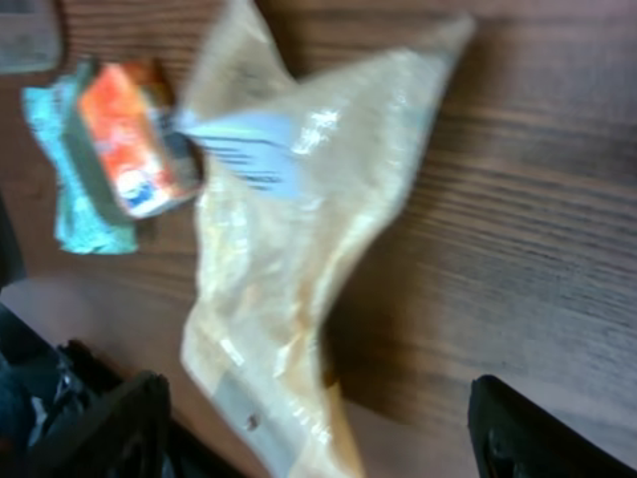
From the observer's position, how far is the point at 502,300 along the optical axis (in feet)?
0.498

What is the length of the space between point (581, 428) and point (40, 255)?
529 mm

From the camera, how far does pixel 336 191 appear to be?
0.158 m

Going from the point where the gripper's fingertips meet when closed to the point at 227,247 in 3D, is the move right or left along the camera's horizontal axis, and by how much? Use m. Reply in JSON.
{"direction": "left", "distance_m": 0.047}

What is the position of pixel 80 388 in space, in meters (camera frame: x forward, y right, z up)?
(0.467, -0.257, -0.161)

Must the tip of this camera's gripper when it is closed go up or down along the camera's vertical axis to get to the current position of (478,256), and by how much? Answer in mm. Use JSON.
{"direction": "up", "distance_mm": 28}

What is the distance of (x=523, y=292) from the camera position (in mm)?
146

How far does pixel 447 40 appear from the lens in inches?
5.21

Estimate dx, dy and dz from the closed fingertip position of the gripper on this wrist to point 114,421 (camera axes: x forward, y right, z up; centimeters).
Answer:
(-2.6, -3.4, 0.5)

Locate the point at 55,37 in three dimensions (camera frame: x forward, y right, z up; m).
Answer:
(0.269, -0.164, 0.125)

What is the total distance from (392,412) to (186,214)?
162 millimetres

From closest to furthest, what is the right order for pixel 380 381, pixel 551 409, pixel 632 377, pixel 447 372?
pixel 632 377 < pixel 551 409 < pixel 447 372 < pixel 380 381

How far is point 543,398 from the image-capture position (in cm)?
15.5

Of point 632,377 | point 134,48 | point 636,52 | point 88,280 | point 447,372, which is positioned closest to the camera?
point 636,52

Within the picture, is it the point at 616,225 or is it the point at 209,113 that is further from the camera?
the point at 209,113

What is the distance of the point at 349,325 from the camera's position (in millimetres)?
206

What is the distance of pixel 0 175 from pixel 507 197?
532 mm

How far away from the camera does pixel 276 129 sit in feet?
0.509

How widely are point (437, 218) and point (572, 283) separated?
0.049 meters

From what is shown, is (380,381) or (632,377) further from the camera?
(380,381)

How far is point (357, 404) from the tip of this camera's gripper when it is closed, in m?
0.139

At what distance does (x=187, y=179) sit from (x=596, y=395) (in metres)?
0.200

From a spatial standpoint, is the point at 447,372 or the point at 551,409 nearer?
the point at 551,409

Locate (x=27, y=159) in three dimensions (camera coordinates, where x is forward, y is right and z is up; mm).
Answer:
(406, -273, 74)

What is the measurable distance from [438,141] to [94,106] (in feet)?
0.599

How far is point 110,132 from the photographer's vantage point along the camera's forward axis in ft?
0.744

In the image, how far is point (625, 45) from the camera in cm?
10.6
